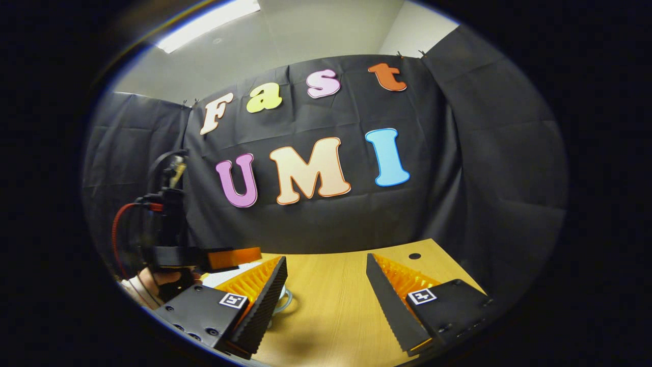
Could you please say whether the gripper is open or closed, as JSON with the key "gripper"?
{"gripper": "open"}
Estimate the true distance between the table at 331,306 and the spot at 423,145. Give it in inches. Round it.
The distance is about 35 in.
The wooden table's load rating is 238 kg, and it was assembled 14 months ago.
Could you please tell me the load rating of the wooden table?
238 kg
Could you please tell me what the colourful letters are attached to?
The colourful letters are on a black cloth backdrop.
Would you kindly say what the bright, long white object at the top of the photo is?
It is a ceiling light.
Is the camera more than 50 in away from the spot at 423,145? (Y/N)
N
